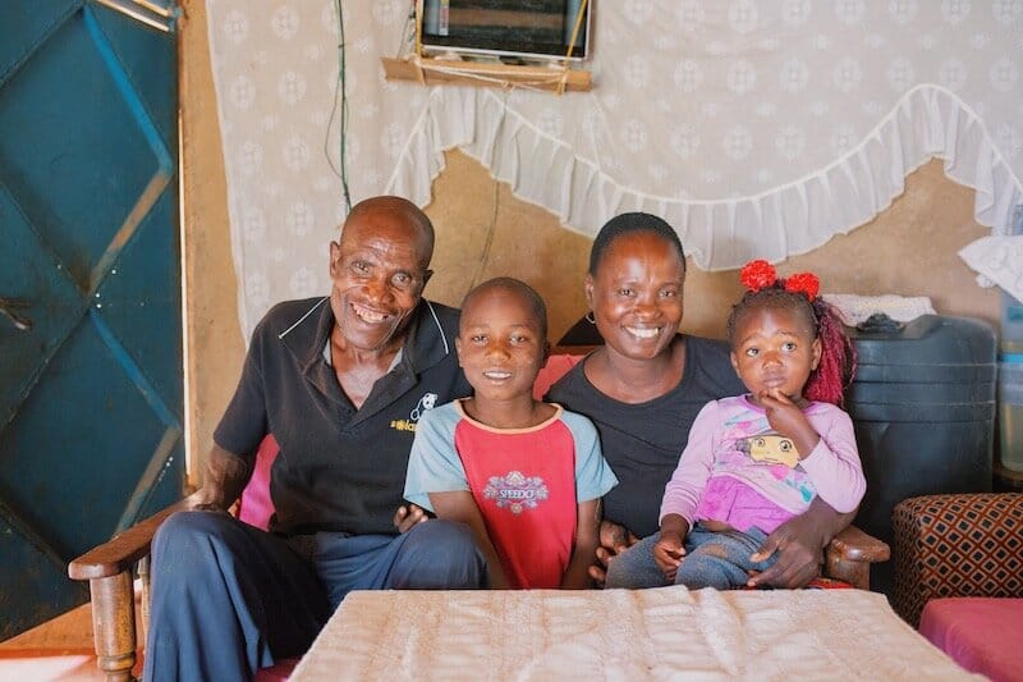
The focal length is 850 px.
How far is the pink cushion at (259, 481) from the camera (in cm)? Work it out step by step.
Opposite edges: (272, 436), (250, 525)
True size ≈ 24.2 cm
Size in pixels = √((272 - 250)² + (525 - 436)²) = 92 px
Depth = focal length · true size / size in pixels = 850 · 24.2 / 92 = 223.6 cm
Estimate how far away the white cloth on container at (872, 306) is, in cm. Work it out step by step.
Opposite edges: (824, 298), (931, 301)
True size ≈ 35.8 cm
Size in pixels = √((931 - 824)² + (301 - 298)²) = 107 px
Depth = focal length · true size / size in pixels = 850 · 35.8 / 107 = 284.4 cm
